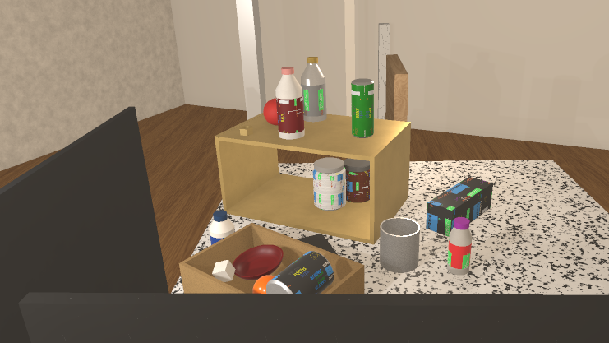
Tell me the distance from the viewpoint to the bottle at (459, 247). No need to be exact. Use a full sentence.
As far as I can tell, the bottle at (459, 247) is 1.0 m from the camera.

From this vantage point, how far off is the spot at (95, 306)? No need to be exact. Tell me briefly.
The depth of the spot at (95, 306) is 0.6 m.

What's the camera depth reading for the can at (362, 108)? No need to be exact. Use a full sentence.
The can at (362, 108) lies at roughly 1.1 m from the camera.

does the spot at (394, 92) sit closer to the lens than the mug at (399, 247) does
nope

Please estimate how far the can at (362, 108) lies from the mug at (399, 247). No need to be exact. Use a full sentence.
From the can at (362, 108) to the mug at (399, 247) it is 0.3 m.

